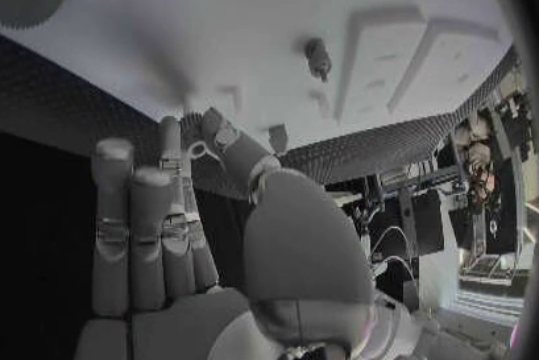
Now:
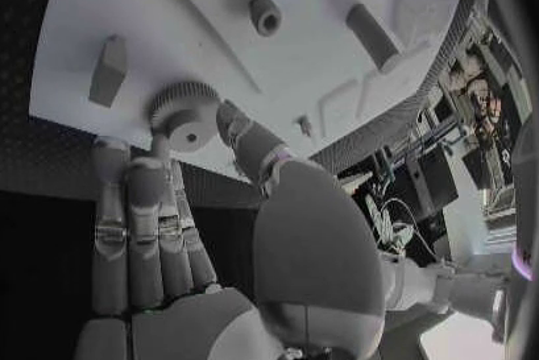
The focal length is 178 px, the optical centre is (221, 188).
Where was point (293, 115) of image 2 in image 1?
[297, 24]
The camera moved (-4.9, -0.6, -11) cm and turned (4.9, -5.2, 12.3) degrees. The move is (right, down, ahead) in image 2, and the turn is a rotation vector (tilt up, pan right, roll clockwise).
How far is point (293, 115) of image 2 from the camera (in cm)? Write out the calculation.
Same point in image 1: (297, 24)
Lens distortion: too large to triangulate
Depth by eye ≈ 19.0 cm
